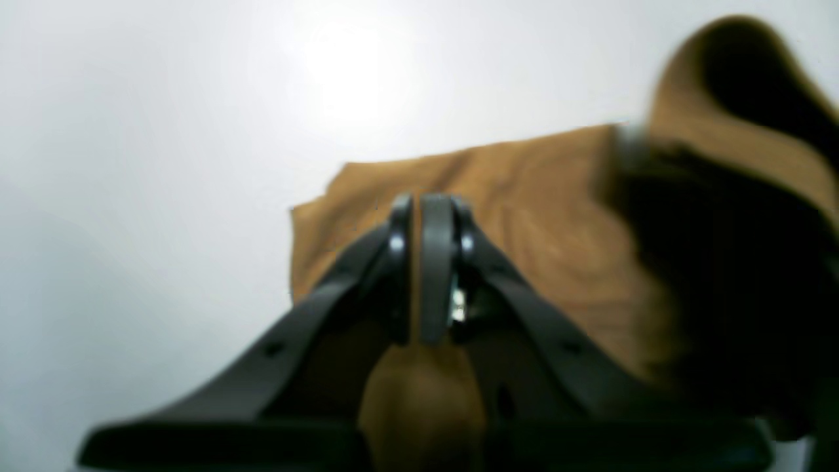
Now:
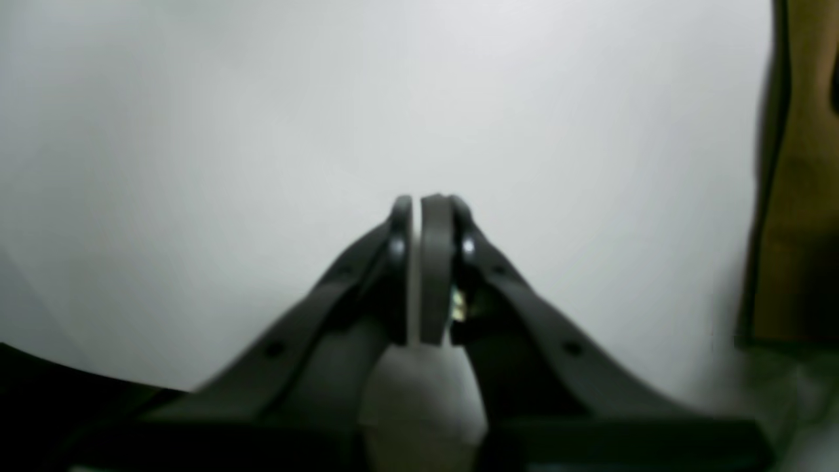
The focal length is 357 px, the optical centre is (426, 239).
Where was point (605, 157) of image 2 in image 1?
[182, 360]
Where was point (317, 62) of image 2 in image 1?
out of view
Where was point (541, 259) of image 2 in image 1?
hidden
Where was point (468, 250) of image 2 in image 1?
on the gripper
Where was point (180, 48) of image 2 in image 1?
out of view
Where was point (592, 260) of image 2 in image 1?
hidden
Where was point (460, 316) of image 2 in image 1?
on the gripper
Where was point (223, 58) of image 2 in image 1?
out of view
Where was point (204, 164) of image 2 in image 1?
out of view
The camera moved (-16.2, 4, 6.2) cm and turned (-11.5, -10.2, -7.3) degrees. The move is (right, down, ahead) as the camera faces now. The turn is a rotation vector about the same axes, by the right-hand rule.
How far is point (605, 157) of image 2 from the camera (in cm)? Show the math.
Match in image 1: (182, 360)
Lens distortion: small
With the camera's turn undone = (182, 360) rotated by (11.5, 10.2, 7.3) degrees = (265, 253)
Disparity in x = 265 - 605 = -340 px
Pixels from centre = 265 - 426 = -161 px
Depth = (focal length × move right - pixels from centre × move ahead) / disparity = (357 × (-16.2) - (-161) × 6.2) / (-340) = (-5783.4 - (-998.2)) / (-340) = -4785.2 / (-340) = 14.1 cm
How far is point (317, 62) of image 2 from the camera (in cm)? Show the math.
Match in image 1: out of view, so can't triangulate
Depth ≈ 14.0 cm
